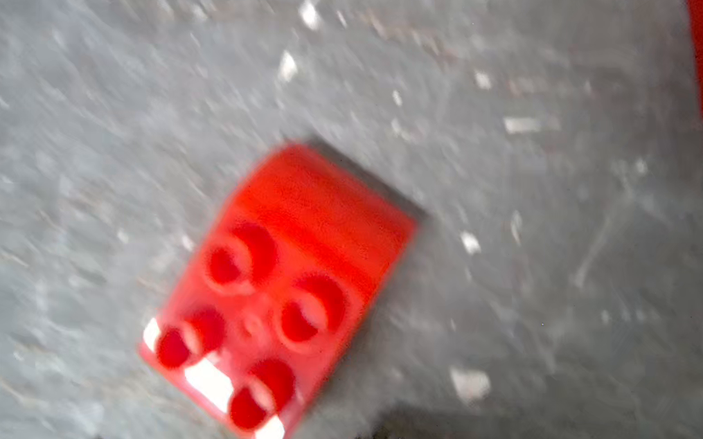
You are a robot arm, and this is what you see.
3D distance between pixel (x=686, y=410) and pixel (x=119, y=243) (centimetres): 12.6
depth reading for pixel (x=379, y=414) (centimetres): 10.1
depth of pixel (x=95, y=278) (centimetres): 11.3
pixel (x=119, y=243) distance to camera (centimetres): 11.3
pixel (x=190, y=10) ↔ pixel (x=379, y=414) distance (centimetres): 9.6
range to pixel (x=271, y=10) (centimetres): 10.8
greater camera distance (pixel (x=190, y=10), pixel (x=686, y=410)): pixel (x=190, y=10)
